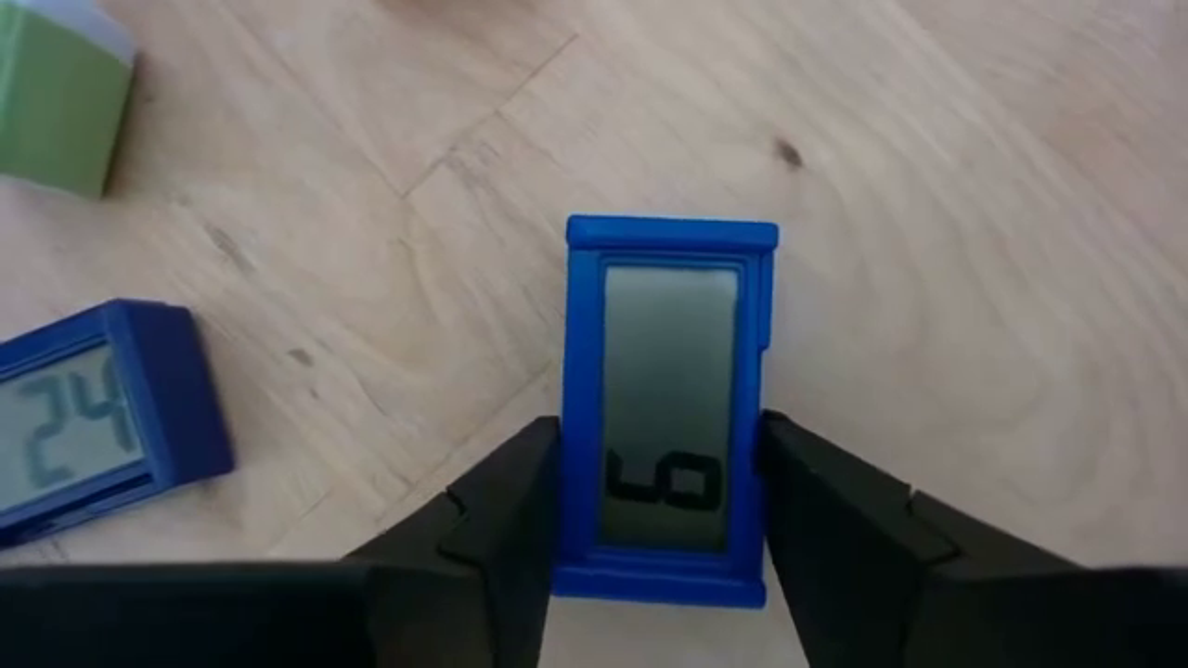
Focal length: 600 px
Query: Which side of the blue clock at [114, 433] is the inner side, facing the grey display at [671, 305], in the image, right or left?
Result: Right.
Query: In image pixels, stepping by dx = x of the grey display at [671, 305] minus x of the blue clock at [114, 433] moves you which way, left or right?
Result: Right.
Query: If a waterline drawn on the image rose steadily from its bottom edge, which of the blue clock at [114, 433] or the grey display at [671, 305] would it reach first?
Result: The blue clock.
